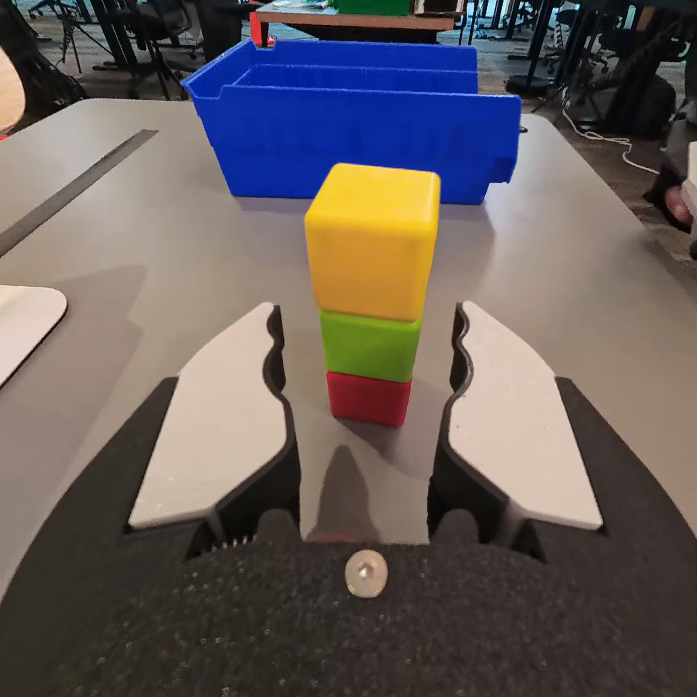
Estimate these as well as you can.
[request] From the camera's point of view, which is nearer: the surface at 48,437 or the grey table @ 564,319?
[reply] The surface at 48,437
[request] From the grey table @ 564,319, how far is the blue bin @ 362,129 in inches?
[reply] 9.1 inches
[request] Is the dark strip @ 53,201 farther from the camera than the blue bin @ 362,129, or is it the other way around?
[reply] The dark strip
